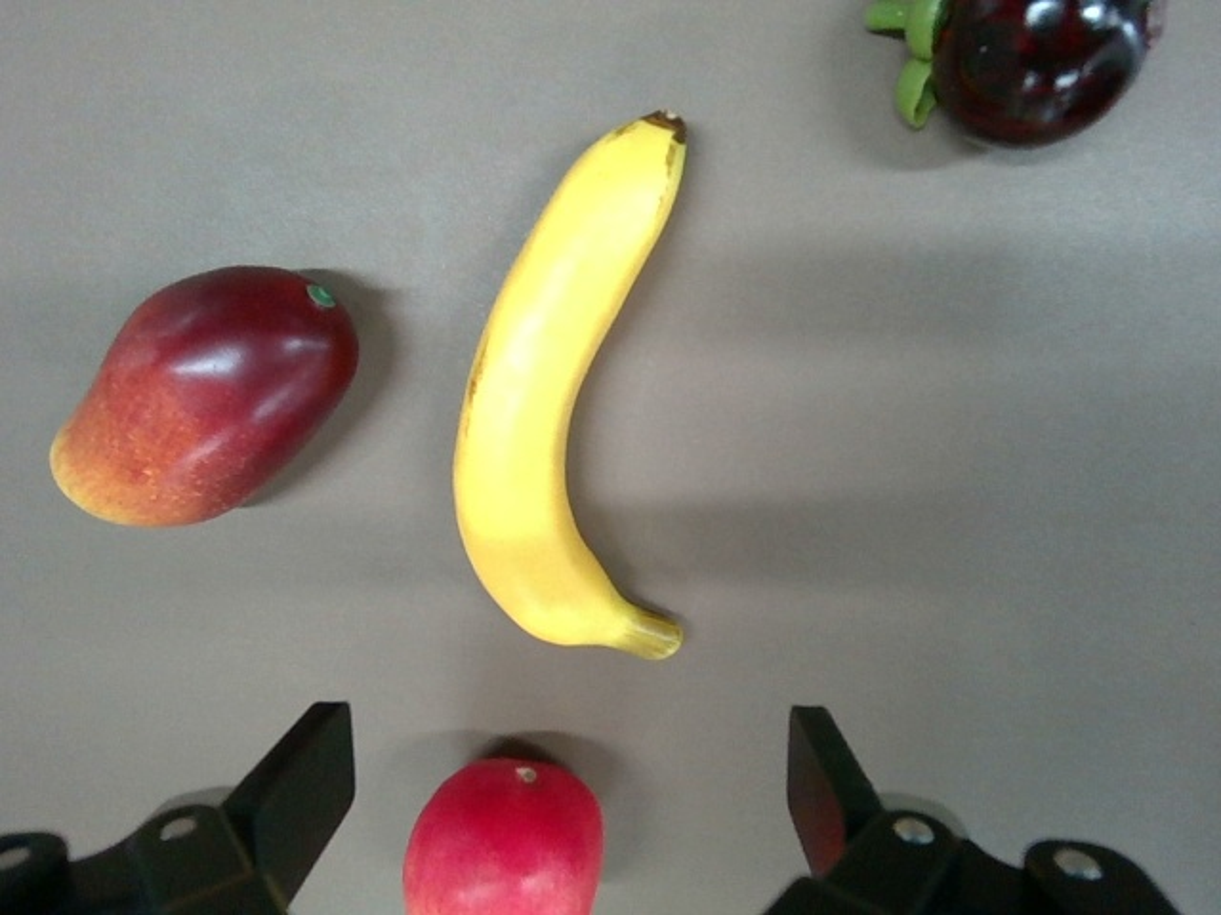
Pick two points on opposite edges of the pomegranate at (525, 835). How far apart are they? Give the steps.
Actual span: about 7.2 cm
Opposite edges: (411, 835), (603, 835)
Span in the image = 603 - 411 = 192 px
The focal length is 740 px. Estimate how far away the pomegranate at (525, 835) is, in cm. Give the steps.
Distance = focal length * actual span / span in the image = 740 * 7.2 / 192 = 27.8 cm
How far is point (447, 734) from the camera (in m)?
0.318
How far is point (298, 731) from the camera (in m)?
0.135
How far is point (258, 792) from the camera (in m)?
0.116
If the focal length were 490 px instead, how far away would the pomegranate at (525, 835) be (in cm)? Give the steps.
Distance = focal length * actual span / span in the image = 490 * 7.2 / 192 = 18.4 cm
